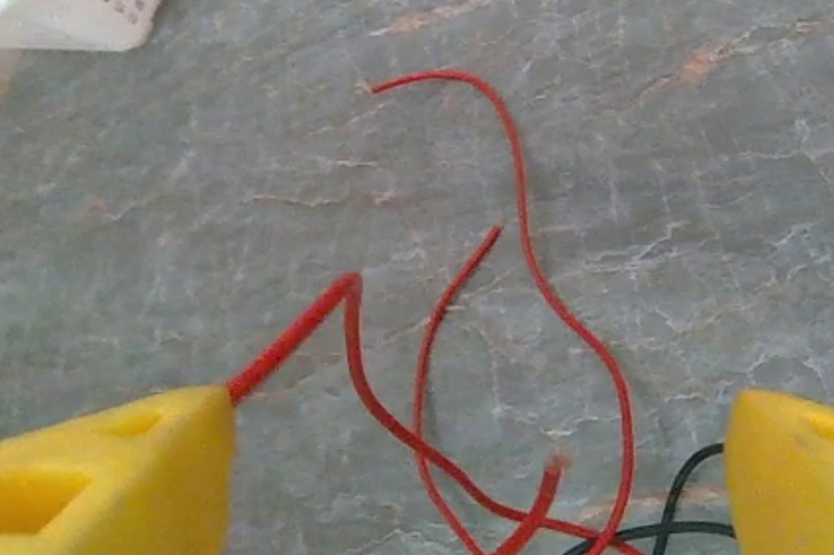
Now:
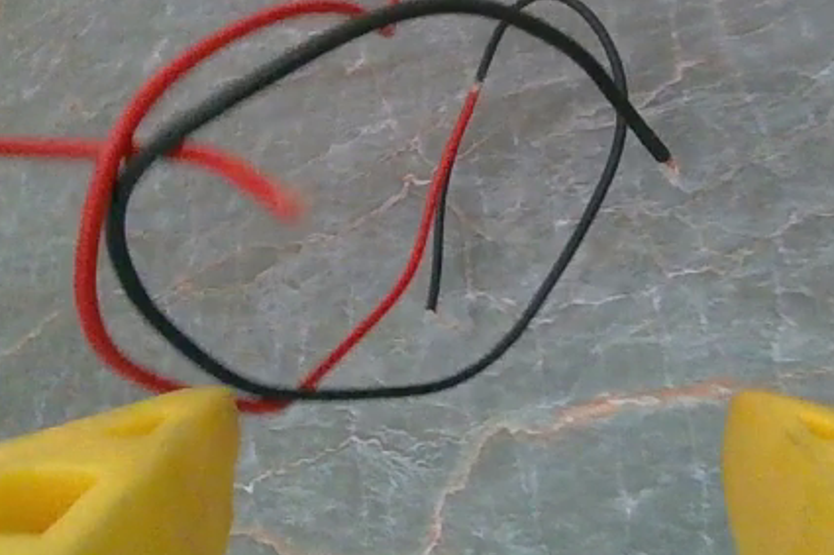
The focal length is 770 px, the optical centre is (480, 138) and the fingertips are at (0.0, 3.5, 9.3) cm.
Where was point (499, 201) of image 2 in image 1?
[521, 328]
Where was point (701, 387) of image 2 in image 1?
[694, 492]
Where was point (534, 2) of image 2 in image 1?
[546, 158]
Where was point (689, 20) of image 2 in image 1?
[676, 188]
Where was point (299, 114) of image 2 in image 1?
[331, 237]
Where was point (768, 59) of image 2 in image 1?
[739, 227]
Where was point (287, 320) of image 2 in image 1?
[329, 424]
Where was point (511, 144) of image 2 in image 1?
[529, 280]
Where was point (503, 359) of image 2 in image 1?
[528, 465]
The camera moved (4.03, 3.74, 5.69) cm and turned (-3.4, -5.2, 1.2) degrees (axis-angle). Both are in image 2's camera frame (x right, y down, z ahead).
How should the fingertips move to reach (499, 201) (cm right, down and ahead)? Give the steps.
Same point in image 1: (521, 328)
Lens distortion: small
Without the rotation = (521, 328) rotated by (3.4, 5.2, -1.2) degrees = (594, 280)
Disparity in x = 594 - 499 = 95 px
Pixels from centre = 594 - 480 = 114 px
Depth = (focal length * move right - pixels from centre * move ahead) / disparity = (770 * 4.03 - 114 * 5.69) / 95 = (3103.1 - 648.66) / 95 = 2454.44 / 95 = 25.8 cm
Right of the camera = (x - centre x) * depth / focal length = (499 - 480) * 25.8 / 770 = 0.6 cm
Down from the camera = (y - centre y) * depth / focal length = (201 - 138) * 25.8 / 770 = 2.1 cm
Offset = (right, down, depth) - fingertips = (0.6, 2.1, 25.8) - (0.0, 3.5, 9.3) = (0.6, -1.4, 16.5) cm
Is that point where the fingertips would close? no
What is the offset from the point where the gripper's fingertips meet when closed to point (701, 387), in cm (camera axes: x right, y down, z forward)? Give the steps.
Same point in image 1: (694, 492)
Lens distortion: small
Without the rotation = (694, 492) rotated by (3.4, 5.2, -1.2) degrees = (772, 442)
Disparity in x = 772 - 701 = 71 px
Pixels from centre = 772 - 480 = 292 px
Depth = (focal length * move right - pixels from centre * move ahead) / disparity = (770 * 4.03 - 292 * 5.69) / 71 = (3103.1 - 1661.48) / 71 = 1441.62 / 71 = 20.3 cm
Right of the camera = (x - centre x) * depth / focal length = (701 - 480) * 20.3 / 770 = 5.8 cm
Down from the camera = (y - centre y) * depth / focal length = (387 - 138) * 20.3 / 770 = 6.6 cm
Offset = (right, down, depth) - fingertips = (5.8, 6.6, 20.3) - (0.0, 3.5, 9.3) = (5.8, 3.1, 11.0) cm
Is that point where the fingertips would close? no
